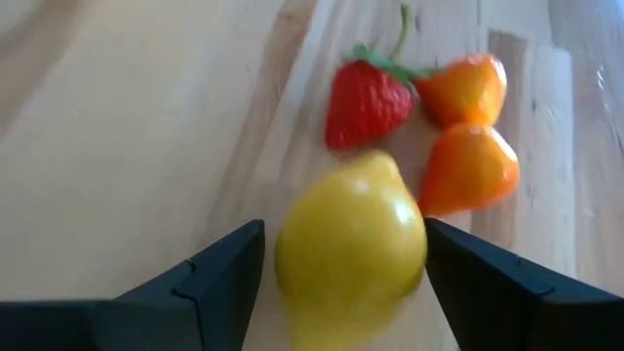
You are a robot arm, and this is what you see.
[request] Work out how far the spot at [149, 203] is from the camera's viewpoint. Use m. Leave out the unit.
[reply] 0.113
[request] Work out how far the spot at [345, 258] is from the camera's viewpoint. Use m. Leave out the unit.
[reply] 0.080
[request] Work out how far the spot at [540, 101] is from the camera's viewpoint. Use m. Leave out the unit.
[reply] 0.148
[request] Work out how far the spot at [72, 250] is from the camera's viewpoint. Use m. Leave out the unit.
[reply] 0.105
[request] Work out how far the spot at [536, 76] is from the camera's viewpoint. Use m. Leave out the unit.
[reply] 0.154
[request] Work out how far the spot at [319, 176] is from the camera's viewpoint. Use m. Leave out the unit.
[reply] 0.123
